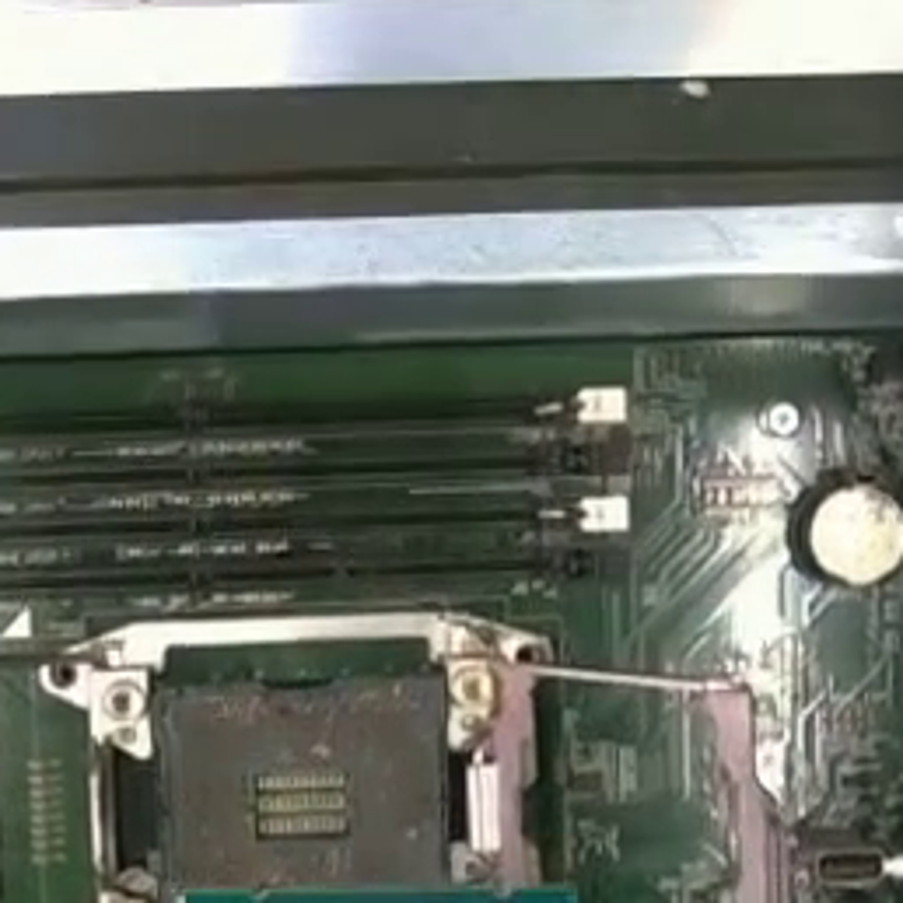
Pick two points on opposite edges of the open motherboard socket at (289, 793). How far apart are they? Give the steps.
Physical size ≈ 8.9 cm
Endpoints: (94, 806), (534, 777)
Size in the image = √((534 − 94)² + (806 − 777)²) = 441 px
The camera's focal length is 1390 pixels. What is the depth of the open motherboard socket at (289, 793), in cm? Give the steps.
Depth = focal length × physical size ÷ size in the image = 1390 × 8.9 ÷ 441 = 28.1 cm
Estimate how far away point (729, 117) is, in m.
0.129
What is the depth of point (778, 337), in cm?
28.1
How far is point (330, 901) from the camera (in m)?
0.158
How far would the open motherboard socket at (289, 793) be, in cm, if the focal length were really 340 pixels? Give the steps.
Depth = focal length × physical size ÷ size in the image = 340 × 8.9 ÷ 441 = 6.9 cm
